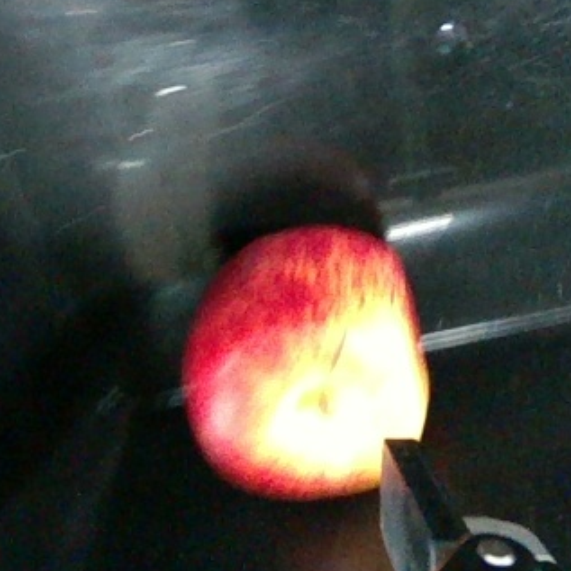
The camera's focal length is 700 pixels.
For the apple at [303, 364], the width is 7 cm.
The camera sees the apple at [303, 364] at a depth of 19 cm.
